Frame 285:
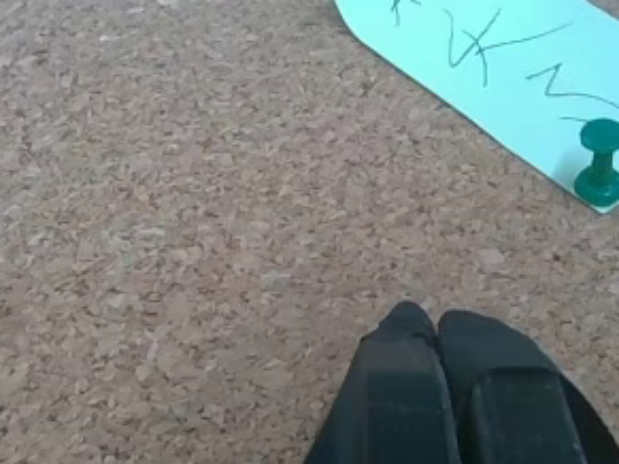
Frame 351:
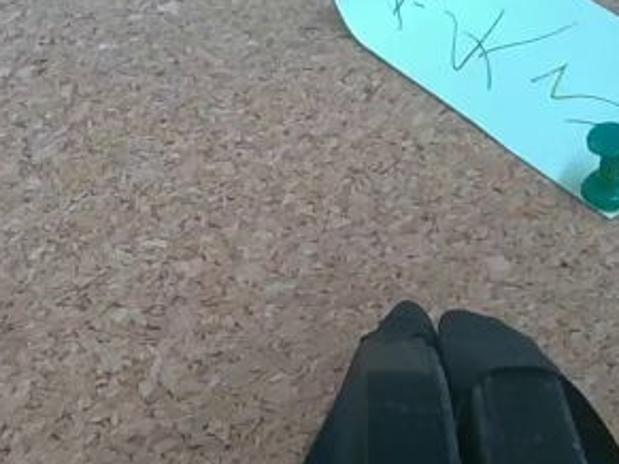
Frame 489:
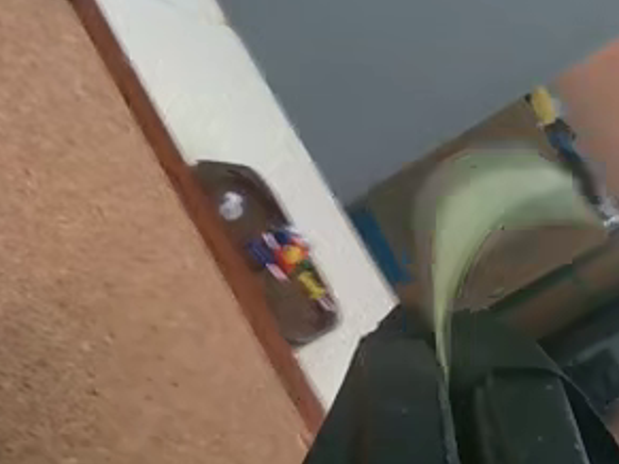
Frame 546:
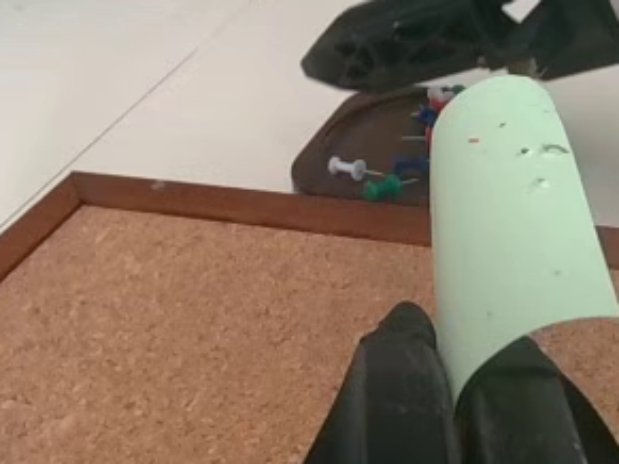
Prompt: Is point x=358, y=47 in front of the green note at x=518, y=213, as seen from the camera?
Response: no

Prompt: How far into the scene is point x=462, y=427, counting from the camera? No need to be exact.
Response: 0.07 m

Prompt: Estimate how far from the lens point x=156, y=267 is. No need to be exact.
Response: 0.28 m

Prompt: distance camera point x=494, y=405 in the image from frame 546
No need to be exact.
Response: 0.07 m

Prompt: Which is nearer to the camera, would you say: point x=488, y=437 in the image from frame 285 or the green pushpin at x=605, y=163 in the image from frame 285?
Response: point x=488, y=437 in the image from frame 285

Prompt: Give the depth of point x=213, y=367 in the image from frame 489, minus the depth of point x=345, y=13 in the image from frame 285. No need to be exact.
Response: 0.10 m

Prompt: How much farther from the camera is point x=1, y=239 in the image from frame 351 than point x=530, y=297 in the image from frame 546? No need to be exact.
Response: 0.04 m

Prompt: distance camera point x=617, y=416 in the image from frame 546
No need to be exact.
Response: 0.19 m

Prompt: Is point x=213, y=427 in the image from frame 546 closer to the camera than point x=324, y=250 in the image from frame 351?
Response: no

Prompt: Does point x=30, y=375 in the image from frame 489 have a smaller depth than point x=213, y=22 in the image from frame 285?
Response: no

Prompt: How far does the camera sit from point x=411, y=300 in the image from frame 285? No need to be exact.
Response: 0.12 m

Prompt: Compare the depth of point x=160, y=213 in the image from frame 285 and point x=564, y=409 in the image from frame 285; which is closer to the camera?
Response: point x=564, y=409 in the image from frame 285

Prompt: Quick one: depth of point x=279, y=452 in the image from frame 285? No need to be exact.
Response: 0.10 m

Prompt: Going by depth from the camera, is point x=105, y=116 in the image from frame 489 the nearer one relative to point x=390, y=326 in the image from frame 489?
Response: no

